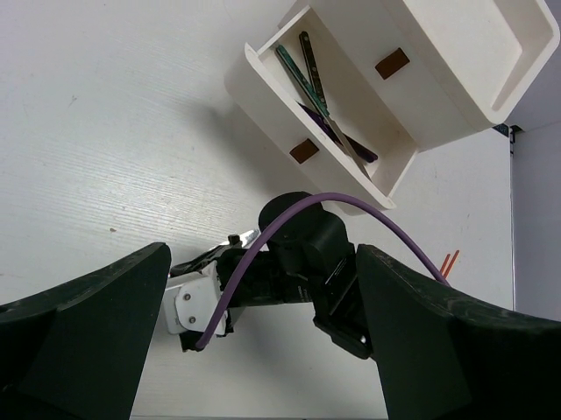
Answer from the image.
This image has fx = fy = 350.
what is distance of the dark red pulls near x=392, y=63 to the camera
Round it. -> 40 cm
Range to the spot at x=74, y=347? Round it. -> 8 cm
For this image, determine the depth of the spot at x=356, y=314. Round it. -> 29 cm
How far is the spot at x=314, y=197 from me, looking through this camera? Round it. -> 29 cm
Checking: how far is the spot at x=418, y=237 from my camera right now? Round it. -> 67 cm
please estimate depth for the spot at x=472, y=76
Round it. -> 41 cm
